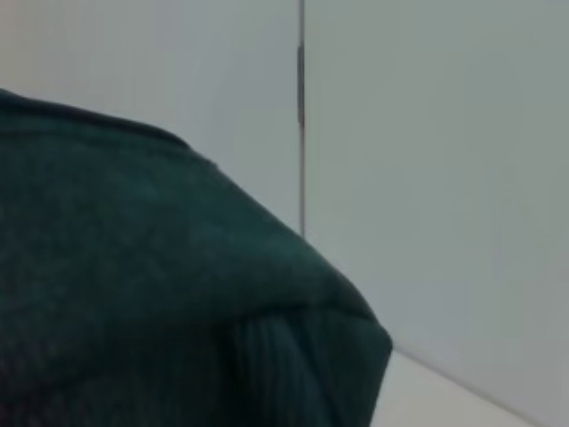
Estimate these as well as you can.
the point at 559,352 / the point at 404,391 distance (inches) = 3.7
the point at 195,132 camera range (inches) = 27.1
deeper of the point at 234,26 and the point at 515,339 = point at 234,26
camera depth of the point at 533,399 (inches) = 19.1
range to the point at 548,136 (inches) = 17.0
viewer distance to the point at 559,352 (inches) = 18.2
